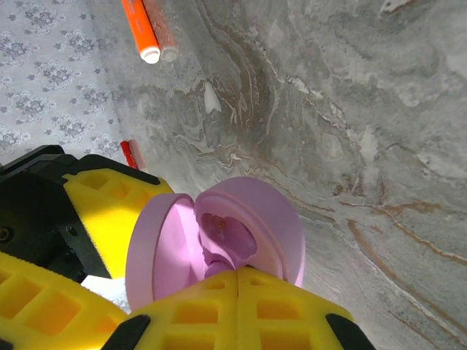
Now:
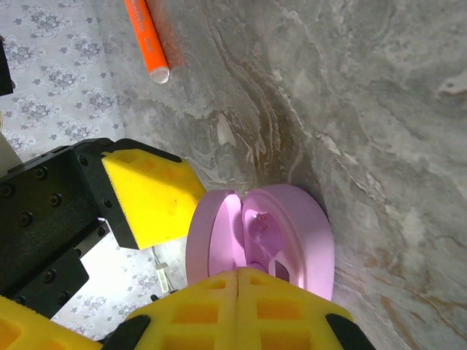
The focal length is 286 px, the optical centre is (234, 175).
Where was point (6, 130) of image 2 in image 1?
[1, 126]
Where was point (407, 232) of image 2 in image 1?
[364, 150]
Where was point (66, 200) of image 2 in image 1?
moved
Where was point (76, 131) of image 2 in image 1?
[71, 126]
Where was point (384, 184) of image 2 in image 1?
[344, 110]
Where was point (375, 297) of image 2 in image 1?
[343, 223]
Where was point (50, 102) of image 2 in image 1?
[45, 97]
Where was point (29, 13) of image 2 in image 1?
[23, 9]
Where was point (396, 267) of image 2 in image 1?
[358, 188]
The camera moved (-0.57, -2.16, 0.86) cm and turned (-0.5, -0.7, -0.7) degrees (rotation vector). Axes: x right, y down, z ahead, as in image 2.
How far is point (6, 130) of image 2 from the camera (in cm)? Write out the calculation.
Match in image 1: (1, 126)
Lens distortion: small
Corrected for the turn = (1, 126) rotated by (0.5, 0.7, 0.7) degrees = (7, 121)
Parallax in y = 121 - 130 = -9 px, too small to triangulate
Depth by eye ≈ 57.8 cm
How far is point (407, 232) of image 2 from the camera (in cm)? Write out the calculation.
Match in image 1: (364, 150)
Lens distortion: small
Corrected for the turn = (364, 150) rotated by (0.5, 0.7, 0.7) degrees = (369, 149)
Parallax in y = 149 - 232 = -83 px
Pixels from centre = 149 - 175 = -26 px
Depth = (focal length · move down - pixels from centre · move ahead) / parallax = (286 · (-2.16) - (-26) · 0.86) / (-83) = (-617.76 - (-22.36)) / (-83) = -595.4 / (-83) = 7.2 cm
